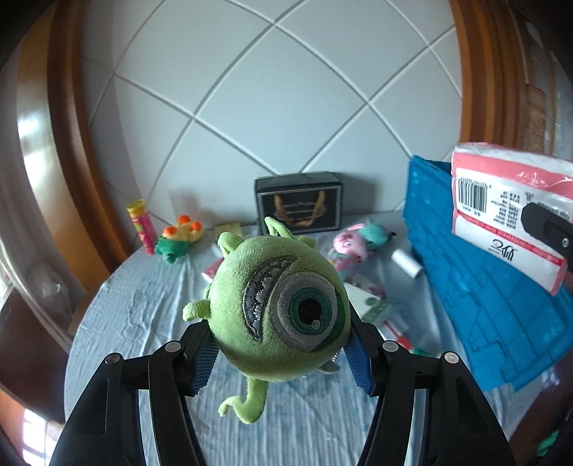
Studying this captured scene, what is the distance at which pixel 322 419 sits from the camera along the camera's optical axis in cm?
29.2

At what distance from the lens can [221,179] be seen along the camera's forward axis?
732 millimetres

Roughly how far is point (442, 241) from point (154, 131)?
0.897 metres

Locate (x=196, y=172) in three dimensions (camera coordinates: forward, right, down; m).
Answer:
(0.708, -0.302, -0.252)

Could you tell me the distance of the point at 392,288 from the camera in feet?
1.681

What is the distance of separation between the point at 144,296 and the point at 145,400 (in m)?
0.327

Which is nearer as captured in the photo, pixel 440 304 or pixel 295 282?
pixel 295 282

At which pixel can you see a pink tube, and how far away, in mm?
(141,225), 653 mm

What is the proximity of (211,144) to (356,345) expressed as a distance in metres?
0.736

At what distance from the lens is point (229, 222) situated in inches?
32.88

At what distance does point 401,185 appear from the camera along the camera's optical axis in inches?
30.88

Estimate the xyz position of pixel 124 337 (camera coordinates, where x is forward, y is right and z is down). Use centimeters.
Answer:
(43.7, -42.1, 24.6)

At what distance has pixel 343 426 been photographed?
274 mm

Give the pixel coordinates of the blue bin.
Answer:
(476, 293)

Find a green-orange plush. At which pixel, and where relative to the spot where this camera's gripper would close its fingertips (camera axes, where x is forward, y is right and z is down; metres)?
(178,238), offset (0.536, -0.338, -0.056)

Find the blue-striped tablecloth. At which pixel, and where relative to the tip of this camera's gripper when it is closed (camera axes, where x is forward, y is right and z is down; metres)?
(150,305), offset (0.401, -0.375, 0.137)

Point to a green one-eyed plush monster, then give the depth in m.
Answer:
[281,312], 0.072 m

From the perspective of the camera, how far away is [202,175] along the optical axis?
0.717 meters

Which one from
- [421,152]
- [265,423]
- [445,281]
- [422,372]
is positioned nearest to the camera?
[422,372]

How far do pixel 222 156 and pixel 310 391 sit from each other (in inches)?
27.95

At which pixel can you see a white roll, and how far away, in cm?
(406,263), 53.7 cm

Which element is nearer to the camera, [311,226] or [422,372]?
[422,372]

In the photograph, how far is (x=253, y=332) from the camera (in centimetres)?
7.0
